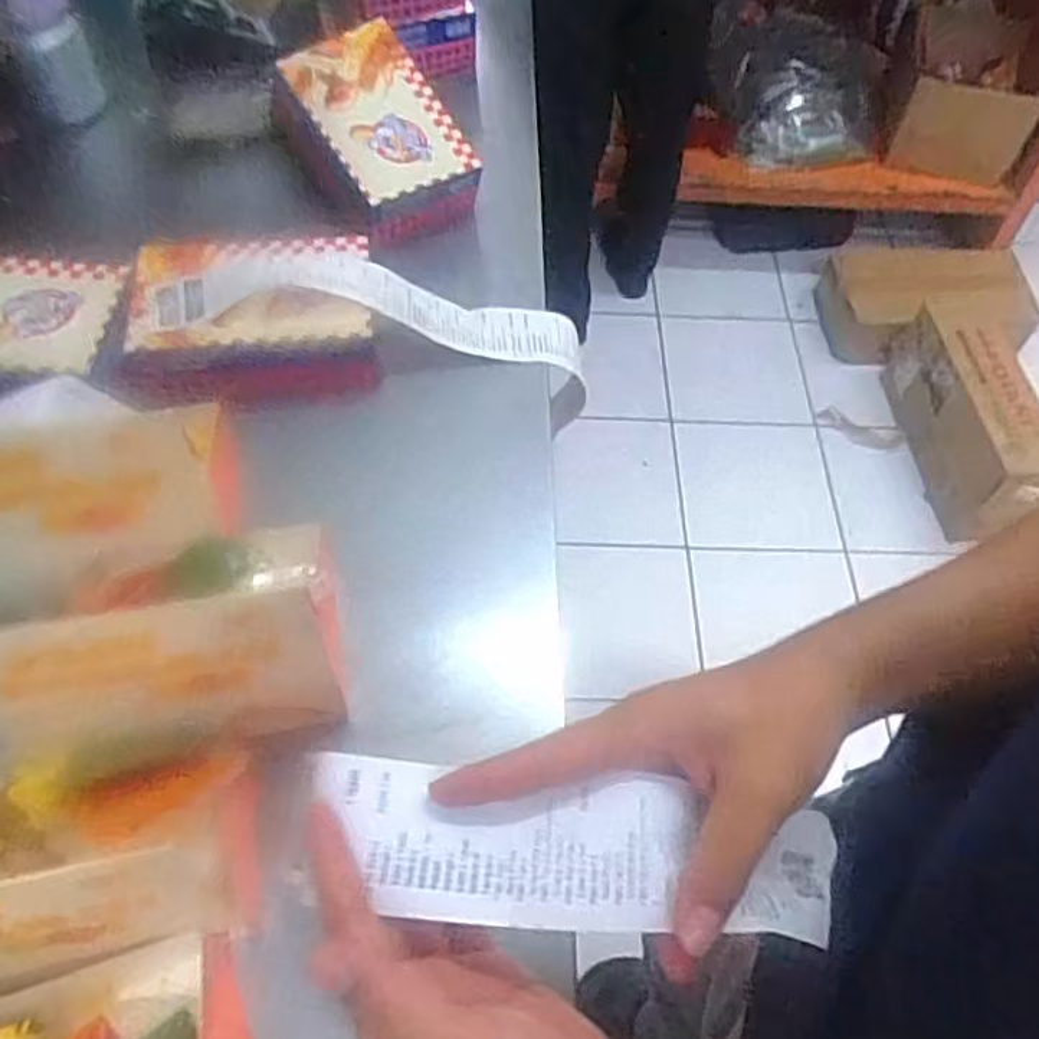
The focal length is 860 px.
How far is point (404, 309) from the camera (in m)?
0.638
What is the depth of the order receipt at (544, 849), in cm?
32.0
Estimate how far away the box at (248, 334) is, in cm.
62.3
